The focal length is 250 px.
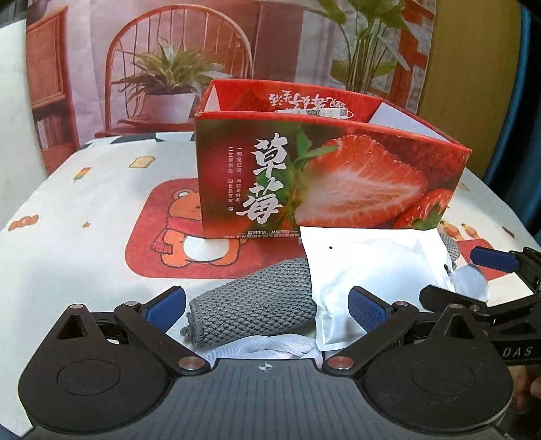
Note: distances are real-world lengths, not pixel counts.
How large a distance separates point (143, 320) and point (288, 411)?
0.200 feet

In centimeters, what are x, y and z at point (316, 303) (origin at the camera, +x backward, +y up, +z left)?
(-17.4, -5.4, -3.6)

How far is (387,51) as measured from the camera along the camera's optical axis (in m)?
0.507

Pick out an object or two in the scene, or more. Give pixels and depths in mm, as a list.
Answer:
- worktop (67, 271): 198 mm
- printed backdrop (169, 68): 519 mm
- flat white sealed pouch (364, 271): 191 mm
- open-topped box (324, 176): 220 mm

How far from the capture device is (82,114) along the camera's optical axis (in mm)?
546

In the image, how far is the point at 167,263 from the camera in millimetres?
226

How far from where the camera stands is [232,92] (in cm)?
35.5

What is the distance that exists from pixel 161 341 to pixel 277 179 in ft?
0.568

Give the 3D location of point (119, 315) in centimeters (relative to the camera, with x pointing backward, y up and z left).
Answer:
(-8.0, -3.3, 5.5)

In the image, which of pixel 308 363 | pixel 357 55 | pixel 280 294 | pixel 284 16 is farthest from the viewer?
pixel 357 55

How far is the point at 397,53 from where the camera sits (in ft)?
1.670

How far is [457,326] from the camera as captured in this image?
7.1 centimetres

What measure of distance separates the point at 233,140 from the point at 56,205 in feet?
0.978

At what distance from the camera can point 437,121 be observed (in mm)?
602

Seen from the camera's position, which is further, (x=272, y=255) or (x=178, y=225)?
(x=178, y=225)

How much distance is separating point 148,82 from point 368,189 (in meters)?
0.616

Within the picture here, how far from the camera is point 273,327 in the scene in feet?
0.520

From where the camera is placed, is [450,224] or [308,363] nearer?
[308,363]
